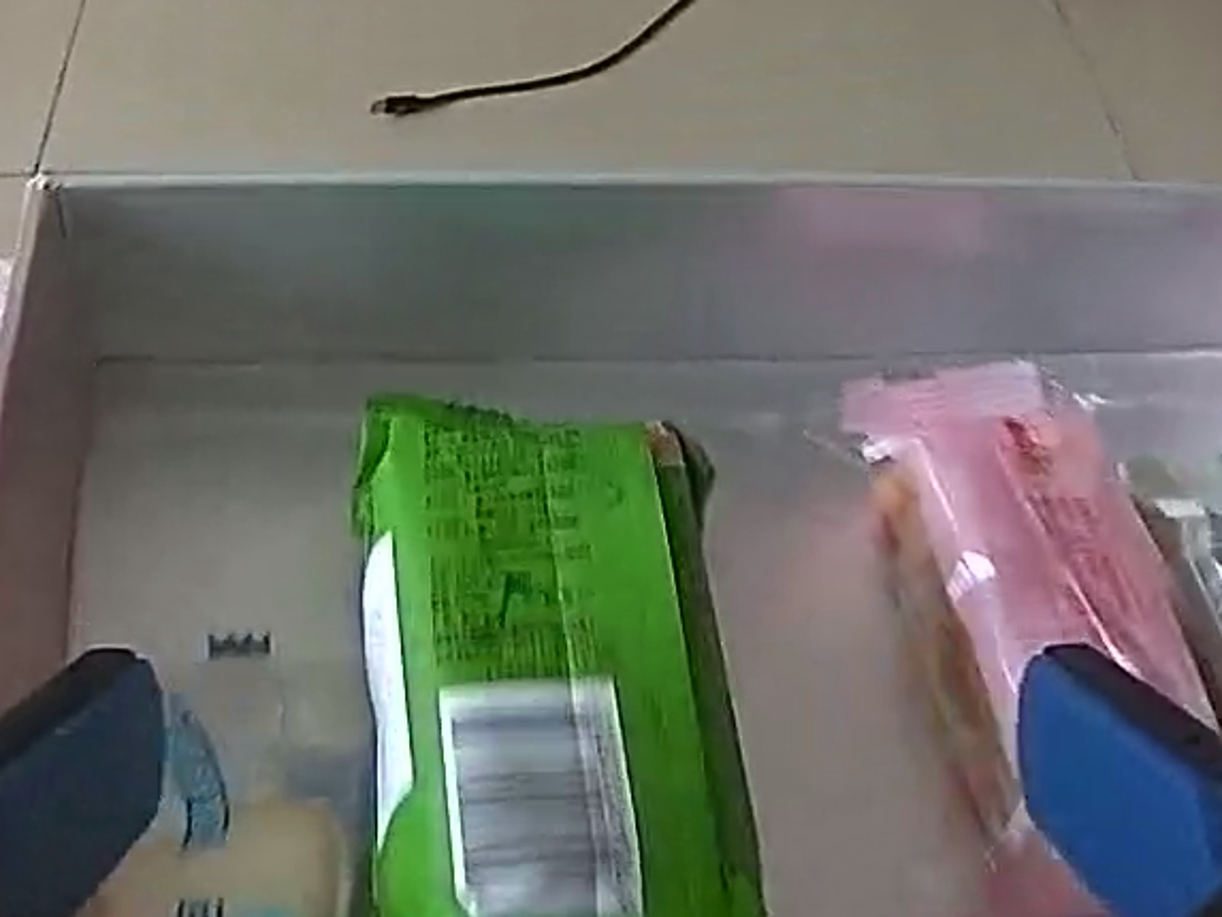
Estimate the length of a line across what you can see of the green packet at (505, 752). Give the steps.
Actual span ≈ 4.5 cm
Opposite edges: (378, 757), (738, 743)
Span in pixels = √((738 - 378)² + (757 - 743)²) = 360 px
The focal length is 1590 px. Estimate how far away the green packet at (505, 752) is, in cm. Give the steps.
Distance = focal length × actual span / span in pixels = 1590 × 4.5 / 360 = 19.9 cm
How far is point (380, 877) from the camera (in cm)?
18.6
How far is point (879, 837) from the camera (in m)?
0.23
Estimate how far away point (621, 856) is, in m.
0.18
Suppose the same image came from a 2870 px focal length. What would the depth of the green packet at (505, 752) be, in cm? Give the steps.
Distance = focal length × actual span / span in pixels = 2870 × 4.5 / 360 = 35.9 cm
